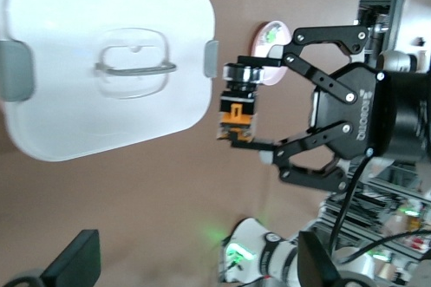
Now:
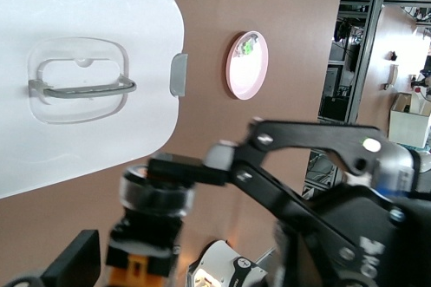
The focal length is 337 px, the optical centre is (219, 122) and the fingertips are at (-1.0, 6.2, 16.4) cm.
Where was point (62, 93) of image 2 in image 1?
[120, 71]
